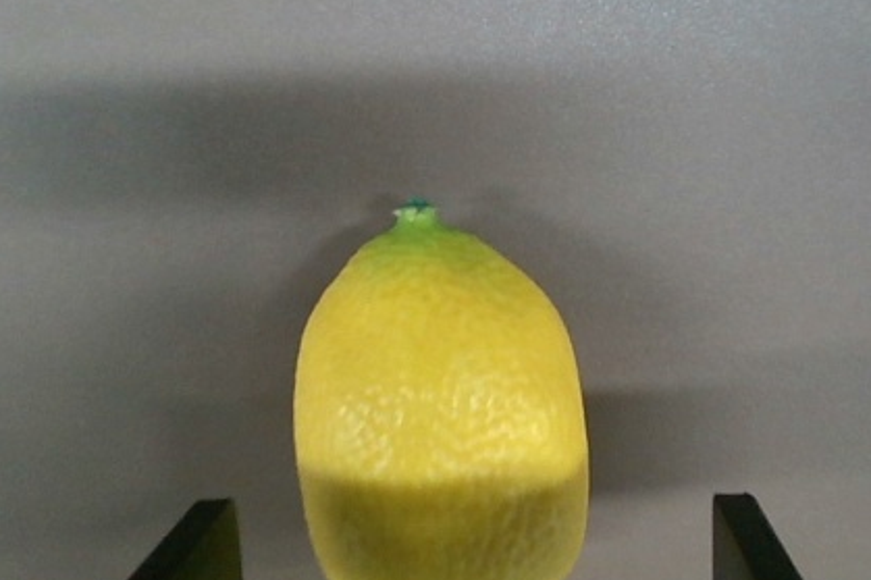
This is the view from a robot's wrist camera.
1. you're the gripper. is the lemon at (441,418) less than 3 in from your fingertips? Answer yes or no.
yes
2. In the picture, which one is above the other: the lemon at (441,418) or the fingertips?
the lemon at (441,418)
